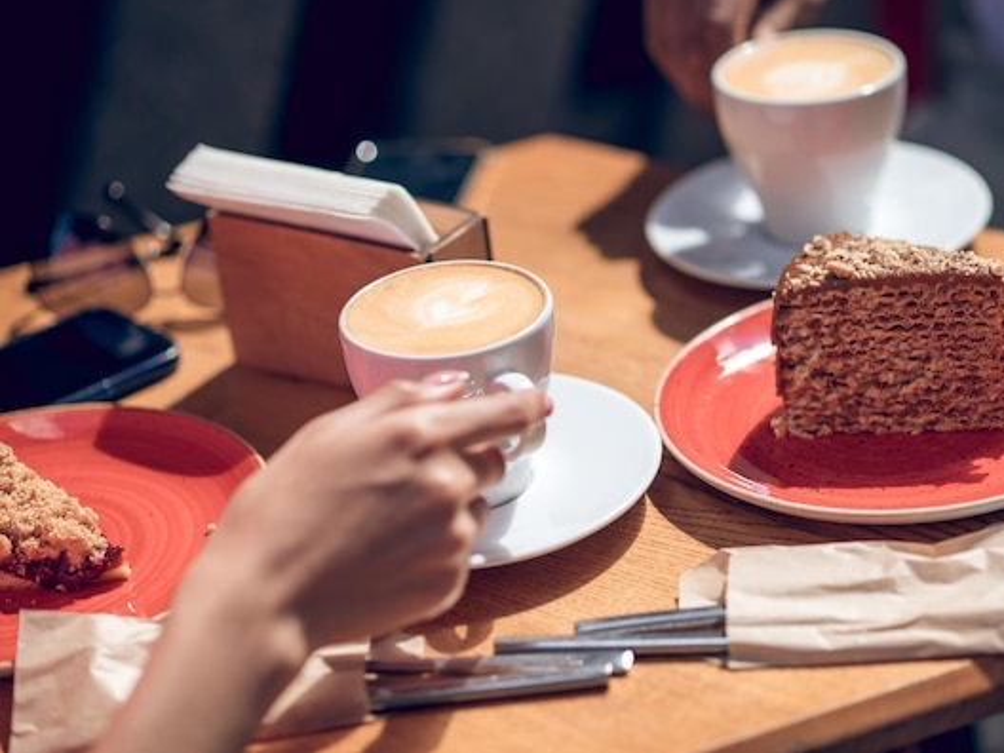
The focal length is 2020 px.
longest side of the white saucer at 759,261: 7 inches
distance the white saucer at 759,261 to the red ceramic plate at 902,464: 8 inches
the red ceramic plate at 902,464 distance to camera: 33 inches
the white coffee cup at 457,339 z distance from camera: 31 inches
line length the white coffee cup at 457,339 to the honey cake slice at 900,341: 8 inches
